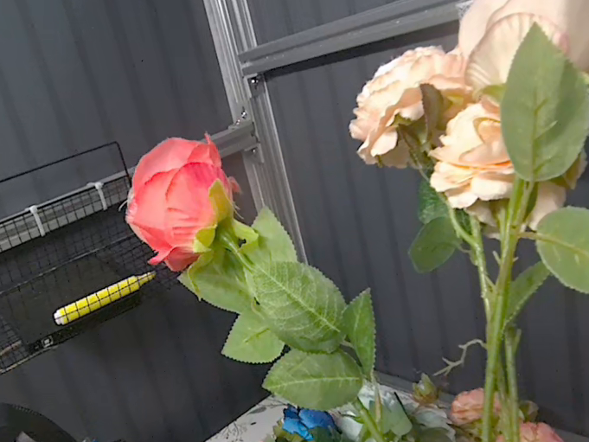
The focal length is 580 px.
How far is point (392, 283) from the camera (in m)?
0.826
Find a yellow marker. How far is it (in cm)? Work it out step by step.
Pixel: (126, 285)
Endpoints: (55, 320), (154, 274)
Span in the image = sqrt((154 - 55)^2 + (320 - 274)^2) = 109 px
True span ≈ 12.1 cm
Distance = focal length * true span / span in the image = 580 * 12.1 / 109 = 64.4 cm
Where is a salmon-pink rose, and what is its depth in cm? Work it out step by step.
Pixel: (184, 188)
Endpoints: (152, 149), (208, 248)
Span in the image = sqrt((208 - 152)^2 + (248 - 149)^2) = 114 px
True span ≈ 6.2 cm
Distance = focal length * true span / span in the image = 580 * 6.2 / 114 = 31.5 cm
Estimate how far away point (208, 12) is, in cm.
83.9
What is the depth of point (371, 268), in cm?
85.1
